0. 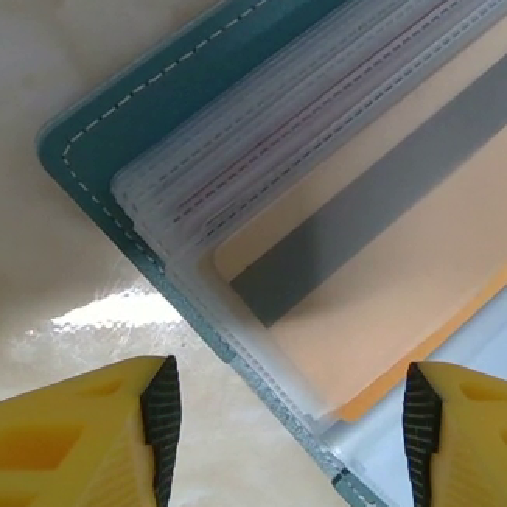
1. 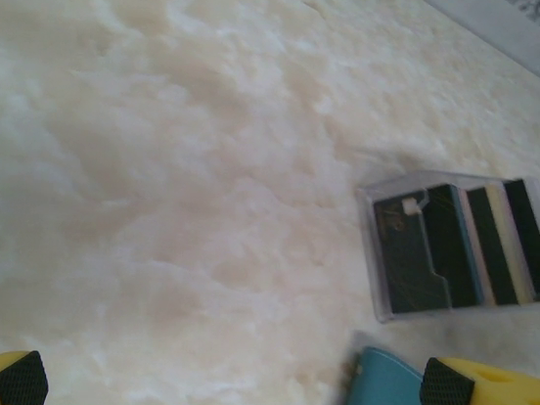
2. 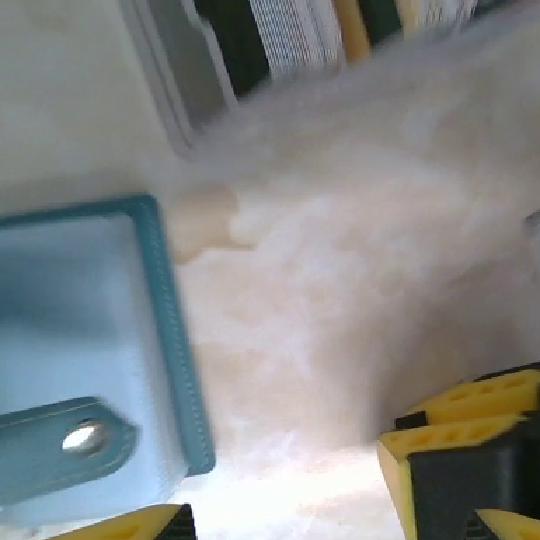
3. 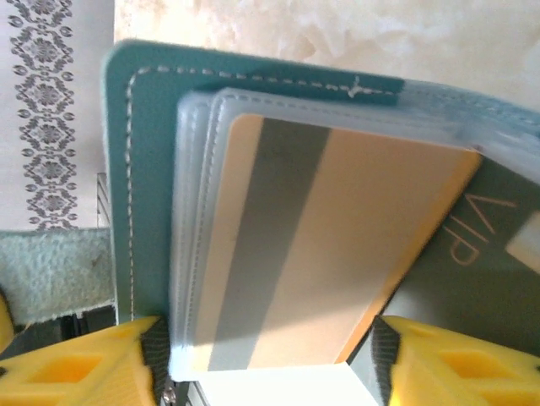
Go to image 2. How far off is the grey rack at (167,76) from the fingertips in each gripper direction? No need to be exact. left 6 centimetres; up 7 centimetres; forward 14 centimetres
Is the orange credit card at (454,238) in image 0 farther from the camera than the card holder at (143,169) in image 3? yes
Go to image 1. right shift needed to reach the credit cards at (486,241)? yes
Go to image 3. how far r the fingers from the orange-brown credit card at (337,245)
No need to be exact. about 3 centimetres
